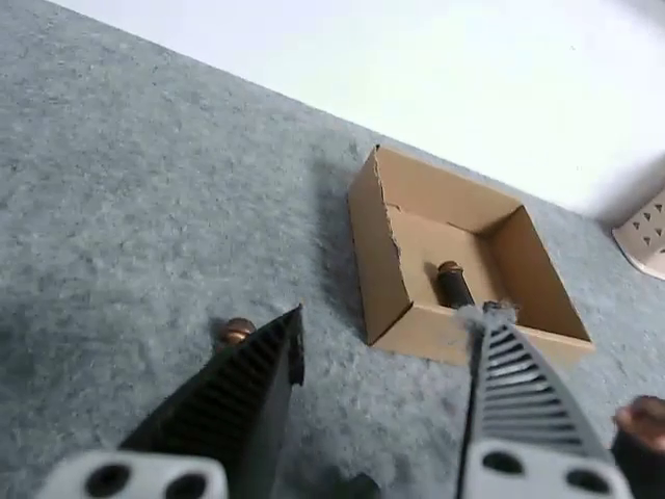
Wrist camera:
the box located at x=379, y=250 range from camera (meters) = 0.305
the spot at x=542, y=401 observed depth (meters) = 0.081
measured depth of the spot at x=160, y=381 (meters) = 0.219
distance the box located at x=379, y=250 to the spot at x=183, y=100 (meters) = 0.200
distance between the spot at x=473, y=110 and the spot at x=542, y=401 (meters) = 0.437
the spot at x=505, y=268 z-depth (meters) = 0.410
